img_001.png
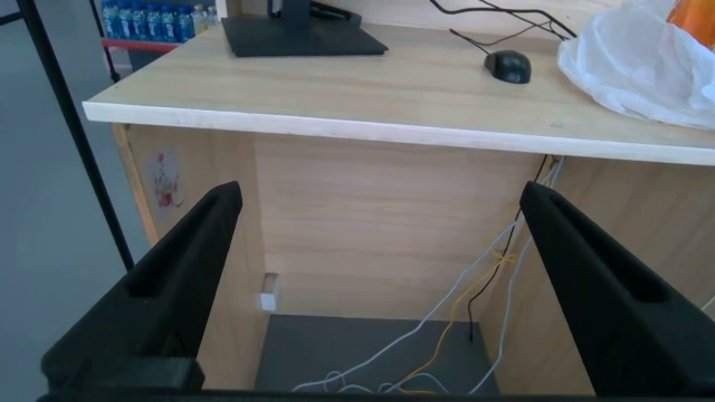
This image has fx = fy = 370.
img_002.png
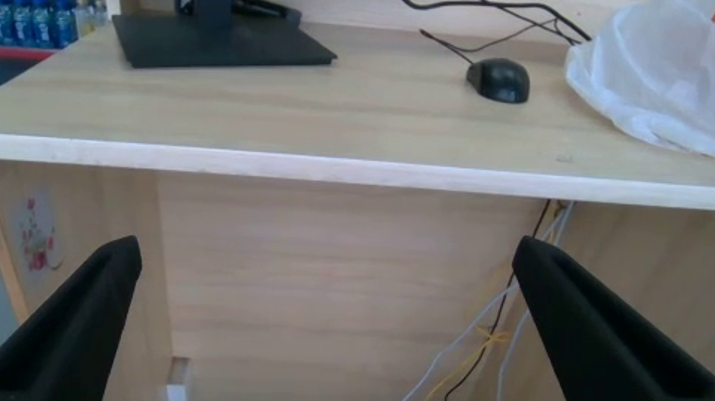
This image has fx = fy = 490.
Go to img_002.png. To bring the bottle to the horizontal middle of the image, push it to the right.
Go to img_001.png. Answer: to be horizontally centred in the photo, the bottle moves right.
